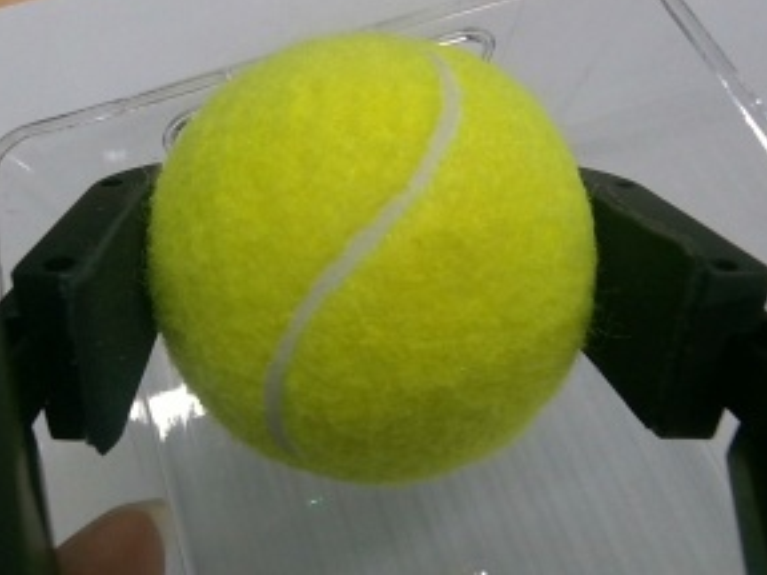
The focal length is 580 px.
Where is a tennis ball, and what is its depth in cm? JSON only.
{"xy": [374, 254], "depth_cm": 7.2}
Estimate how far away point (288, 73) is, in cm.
8.3
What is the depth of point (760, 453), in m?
0.071
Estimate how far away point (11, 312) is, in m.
0.078
